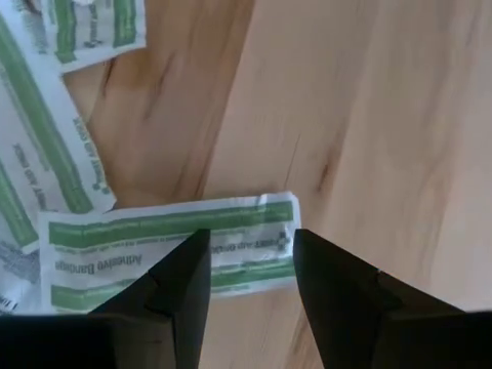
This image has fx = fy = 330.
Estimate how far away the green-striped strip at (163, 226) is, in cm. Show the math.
Actual size ~ 8.2 cm
Opposite edges: (49, 237), (292, 215)
Size in the image = sqrt((292 - 49)**2 + (237 - 215)**2) = 244 px
Depth = focal length * actual size / size in the image = 330 * 8.2 / 244 = 11.1 cm
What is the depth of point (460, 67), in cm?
12.5
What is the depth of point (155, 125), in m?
0.115
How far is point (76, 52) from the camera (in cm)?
11.2
